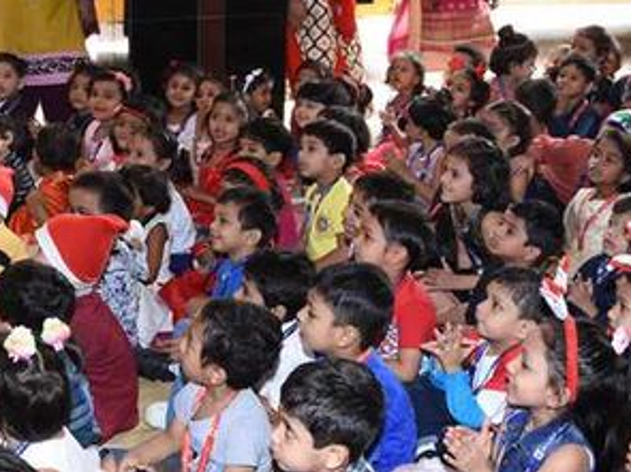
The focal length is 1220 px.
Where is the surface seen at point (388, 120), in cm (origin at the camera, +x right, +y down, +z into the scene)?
(34, -55, 586)

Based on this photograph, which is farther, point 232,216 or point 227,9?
point 227,9

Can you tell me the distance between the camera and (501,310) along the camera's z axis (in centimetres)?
307

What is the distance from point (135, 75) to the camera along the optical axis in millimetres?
6296

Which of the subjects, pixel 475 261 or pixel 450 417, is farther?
pixel 475 261

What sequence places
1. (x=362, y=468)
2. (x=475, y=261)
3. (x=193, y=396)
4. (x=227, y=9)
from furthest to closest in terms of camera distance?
(x=227, y=9)
(x=475, y=261)
(x=193, y=396)
(x=362, y=468)

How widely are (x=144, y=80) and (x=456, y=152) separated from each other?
259 cm

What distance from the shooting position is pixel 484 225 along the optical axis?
13.2 feet

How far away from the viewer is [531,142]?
5.16 metres

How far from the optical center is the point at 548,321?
2.88 metres

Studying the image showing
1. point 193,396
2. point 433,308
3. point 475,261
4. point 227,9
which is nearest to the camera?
point 193,396

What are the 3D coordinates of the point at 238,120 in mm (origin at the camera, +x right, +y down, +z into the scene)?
(-321, -481, 5065)

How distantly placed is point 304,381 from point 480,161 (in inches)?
77.0

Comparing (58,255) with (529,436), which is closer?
(529,436)

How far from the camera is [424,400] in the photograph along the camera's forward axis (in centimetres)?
350

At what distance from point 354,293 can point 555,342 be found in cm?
52

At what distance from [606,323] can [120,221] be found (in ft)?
4.78

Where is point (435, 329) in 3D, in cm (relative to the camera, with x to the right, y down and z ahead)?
(35, 27, 359)

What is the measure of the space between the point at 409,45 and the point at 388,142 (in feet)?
5.50

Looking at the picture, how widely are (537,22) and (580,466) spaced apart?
29.8 ft

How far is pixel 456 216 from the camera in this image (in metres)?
4.49

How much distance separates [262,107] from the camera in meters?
6.18

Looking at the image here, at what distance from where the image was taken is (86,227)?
11.6ft
